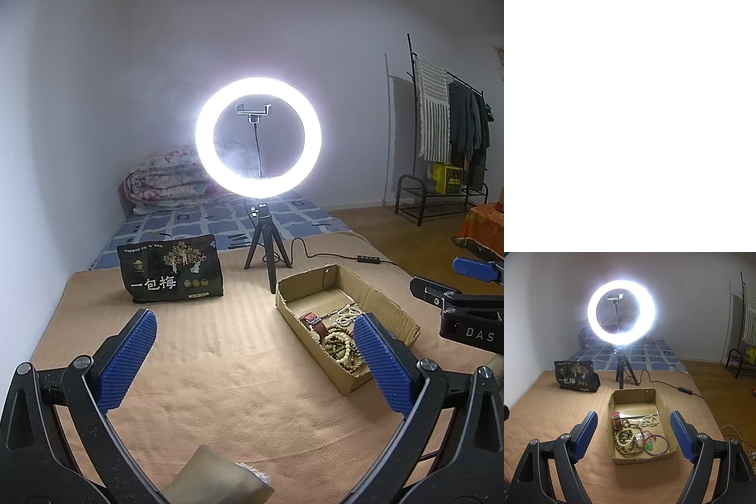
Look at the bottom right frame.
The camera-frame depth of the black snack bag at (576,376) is 21 inches.
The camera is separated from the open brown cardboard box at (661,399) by 15 inches.
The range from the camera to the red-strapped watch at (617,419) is 13 inches.
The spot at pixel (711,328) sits 57 inches from the camera.
